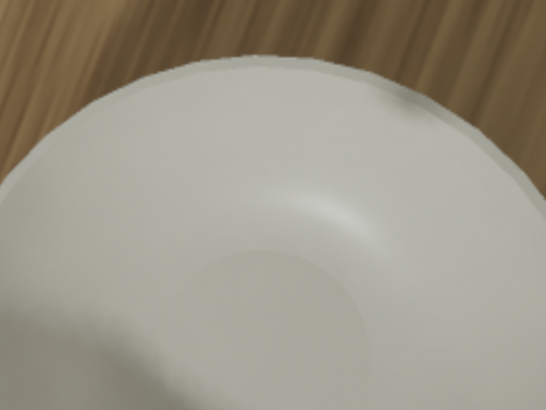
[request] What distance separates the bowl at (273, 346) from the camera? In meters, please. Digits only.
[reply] 0.222
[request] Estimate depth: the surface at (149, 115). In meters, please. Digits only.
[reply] 0.188
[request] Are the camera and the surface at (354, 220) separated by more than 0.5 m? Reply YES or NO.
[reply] NO.
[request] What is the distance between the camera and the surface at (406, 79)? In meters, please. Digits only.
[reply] 0.228
